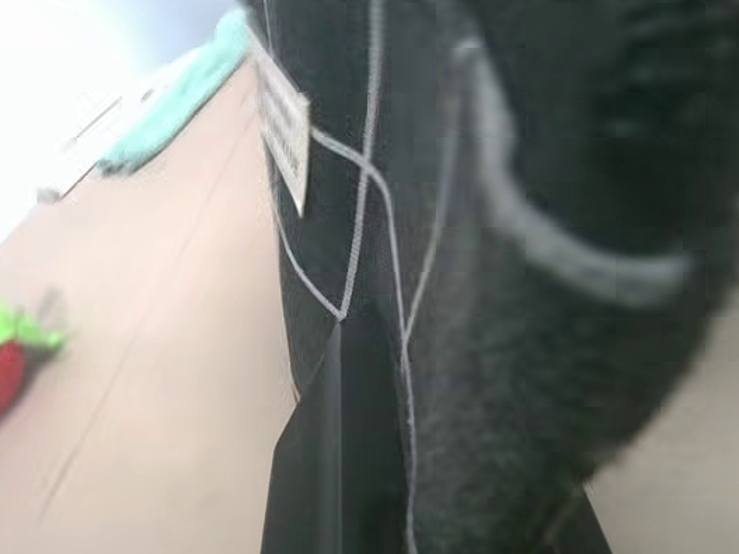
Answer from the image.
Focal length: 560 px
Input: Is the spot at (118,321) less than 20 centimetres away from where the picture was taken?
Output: No.
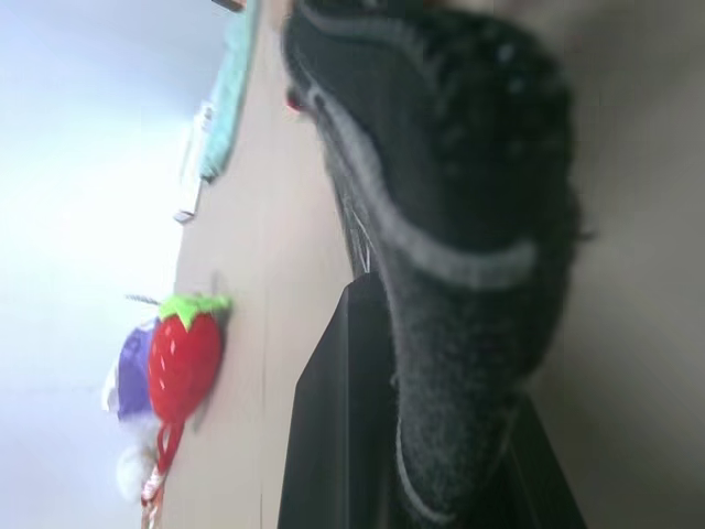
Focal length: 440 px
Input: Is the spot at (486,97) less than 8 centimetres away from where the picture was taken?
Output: Yes.
